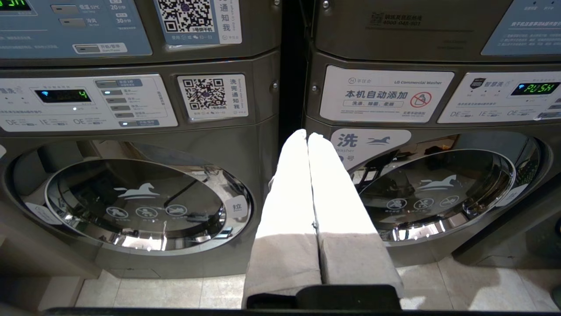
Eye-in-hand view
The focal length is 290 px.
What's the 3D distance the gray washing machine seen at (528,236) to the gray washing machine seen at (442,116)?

79.0 centimeters

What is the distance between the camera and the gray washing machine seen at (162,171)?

62.1 centimeters

